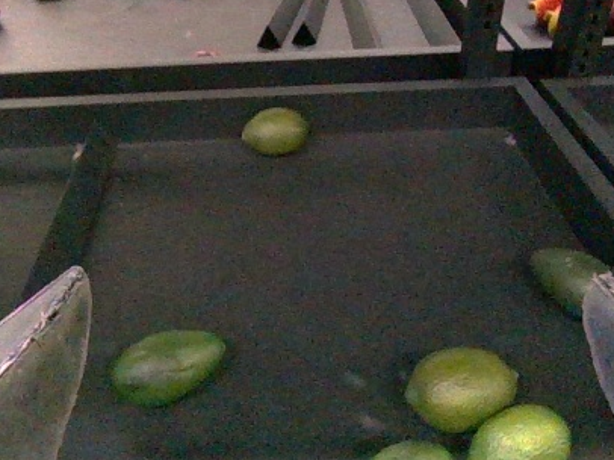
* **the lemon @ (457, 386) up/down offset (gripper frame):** 13 inches down
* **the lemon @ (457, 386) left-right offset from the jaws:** 5 inches to the right
